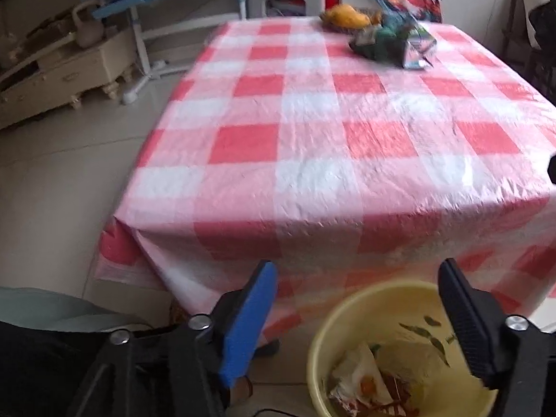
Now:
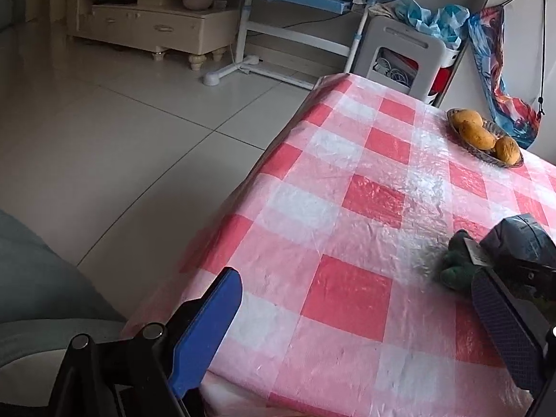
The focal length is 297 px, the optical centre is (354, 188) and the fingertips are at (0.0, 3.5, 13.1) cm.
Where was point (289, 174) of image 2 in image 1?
[187, 95]
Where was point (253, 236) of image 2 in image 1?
[166, 136]
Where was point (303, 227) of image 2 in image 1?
[202, 118]
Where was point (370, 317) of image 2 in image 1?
[264, 149]
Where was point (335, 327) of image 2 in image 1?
[235, 163]
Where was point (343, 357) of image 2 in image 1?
[244, 179]
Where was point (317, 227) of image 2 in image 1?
[213, 114]
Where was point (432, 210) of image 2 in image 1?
[311, 76]
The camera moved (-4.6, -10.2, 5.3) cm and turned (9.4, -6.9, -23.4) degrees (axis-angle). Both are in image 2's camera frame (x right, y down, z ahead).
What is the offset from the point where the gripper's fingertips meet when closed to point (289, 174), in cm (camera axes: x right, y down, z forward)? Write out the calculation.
Match in image 1: (187, 95)
Lens distortion: too large to triangulate
Depth by eye ≈ 26.7 cm
Right of the camera ≈ -6.0 cm
Down from the camera ≈ -1.3 cm
Offset = (right, down, depth) - fingertips = (-6.0, -1.3, 26.7) - (0.0, 3.5, 13.1) = (-6.0, -4.8, 13.6) cm
Would the fingertips close on that exact spot? no
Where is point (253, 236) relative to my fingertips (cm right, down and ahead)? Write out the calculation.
Match in image 1: (166, 136)
Lens distortion: too large to triangulate
Depth by eye ≈ 20.5 cm
Right of the camera ≈ -7.3 cm
Down from the camera ≈ 3.5 cm
Offset = (right, down, depth) - fingertips = (-7.3, 3.5, 20.5) - (0.0, 3.5, 13.1) = (-7.3, 0.0, 7.4) cm
Would the fingertips close on that exact spot? no
